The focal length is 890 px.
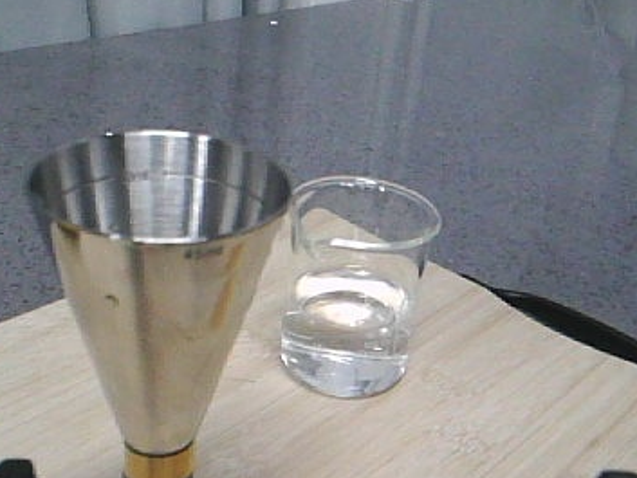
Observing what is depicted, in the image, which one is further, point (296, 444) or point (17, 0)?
point (17, 0)

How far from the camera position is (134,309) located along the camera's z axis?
0.486ft

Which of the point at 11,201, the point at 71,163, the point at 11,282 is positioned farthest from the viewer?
the point at 11,201

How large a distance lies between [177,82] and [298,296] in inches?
13.94

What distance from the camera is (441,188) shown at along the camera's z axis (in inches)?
19.90

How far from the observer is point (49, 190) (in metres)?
0.158

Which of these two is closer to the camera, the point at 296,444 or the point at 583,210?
the point at 296,444

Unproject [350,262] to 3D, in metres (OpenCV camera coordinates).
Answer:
(0.011, 0.008, 0.287)

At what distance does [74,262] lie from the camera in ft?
0.480

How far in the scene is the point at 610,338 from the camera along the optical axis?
0.356 meters

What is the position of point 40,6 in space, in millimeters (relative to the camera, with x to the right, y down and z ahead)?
(-200, -167, 653)

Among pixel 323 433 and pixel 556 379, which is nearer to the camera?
pixel 323 433

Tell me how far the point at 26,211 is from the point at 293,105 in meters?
0.227

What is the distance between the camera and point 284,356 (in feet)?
1.003

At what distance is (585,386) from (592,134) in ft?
1.110

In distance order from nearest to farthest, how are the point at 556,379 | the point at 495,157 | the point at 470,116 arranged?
1. the point at 556,379
2. the point at 495,157
3. the point at 470,116

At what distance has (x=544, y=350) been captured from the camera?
33.4 centimetres

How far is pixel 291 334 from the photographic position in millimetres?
304

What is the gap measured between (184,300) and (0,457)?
13.8 cm

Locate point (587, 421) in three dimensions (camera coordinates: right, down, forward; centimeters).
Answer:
(9.0, 6.1, 29.6)

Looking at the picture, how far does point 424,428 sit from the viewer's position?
28.6cm

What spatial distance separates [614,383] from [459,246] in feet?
0.460

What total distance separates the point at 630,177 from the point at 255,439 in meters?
0.361
